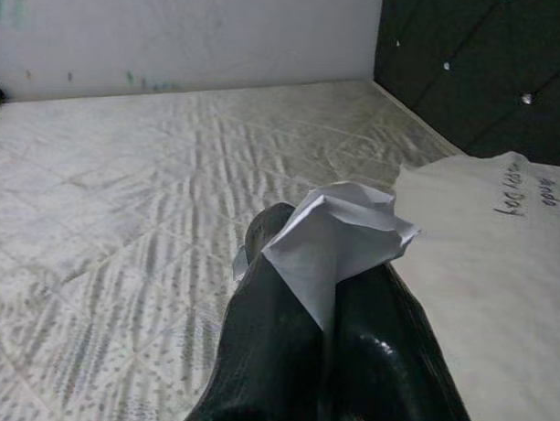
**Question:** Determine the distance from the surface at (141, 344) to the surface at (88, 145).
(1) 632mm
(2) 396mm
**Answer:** 1

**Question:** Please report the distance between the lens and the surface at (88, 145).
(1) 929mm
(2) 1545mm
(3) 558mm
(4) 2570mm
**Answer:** 1

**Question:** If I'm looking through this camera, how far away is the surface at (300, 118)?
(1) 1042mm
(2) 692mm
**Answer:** 1

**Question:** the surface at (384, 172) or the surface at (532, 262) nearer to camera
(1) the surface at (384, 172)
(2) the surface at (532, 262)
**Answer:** 2

